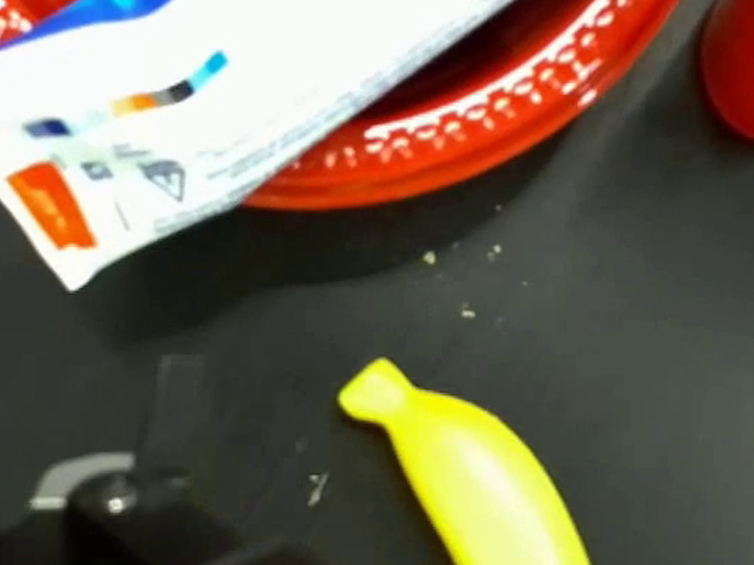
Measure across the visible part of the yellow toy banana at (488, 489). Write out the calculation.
Physical size ~ 2.9 cm
Endpoints: (431, 525), (538, 459)
Apparent size = sqrt((538 - 431)**2 + (525 - 459)**2) = 126 px
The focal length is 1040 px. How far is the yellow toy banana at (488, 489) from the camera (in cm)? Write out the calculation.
Depth = focal length * physical size / apparent size = 1040 * 2.9 / 126 = 23.9 cm
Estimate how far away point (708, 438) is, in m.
0.255
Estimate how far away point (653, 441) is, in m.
0.255
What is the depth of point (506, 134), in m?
0.205
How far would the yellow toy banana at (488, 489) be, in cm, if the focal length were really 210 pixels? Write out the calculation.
Depth = focal length * physical size / apparent size = 210 * 2.9 / 126 = 4.8 cm
